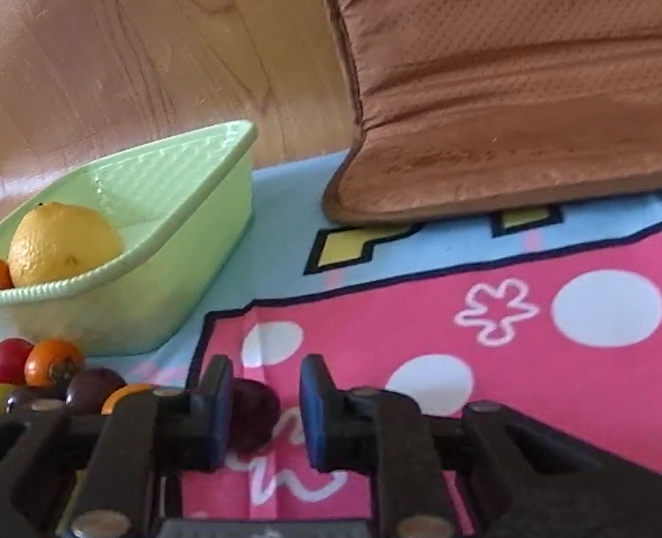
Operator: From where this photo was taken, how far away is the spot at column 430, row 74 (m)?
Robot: 0.348 m.
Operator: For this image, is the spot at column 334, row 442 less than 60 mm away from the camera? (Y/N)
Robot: N.
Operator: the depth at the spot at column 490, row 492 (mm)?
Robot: 74 mm.
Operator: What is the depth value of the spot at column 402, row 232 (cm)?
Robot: 25.4 cm.
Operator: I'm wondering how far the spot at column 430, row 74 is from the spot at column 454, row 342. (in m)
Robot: 0.226 m.
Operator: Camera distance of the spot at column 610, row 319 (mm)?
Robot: 167 mm.
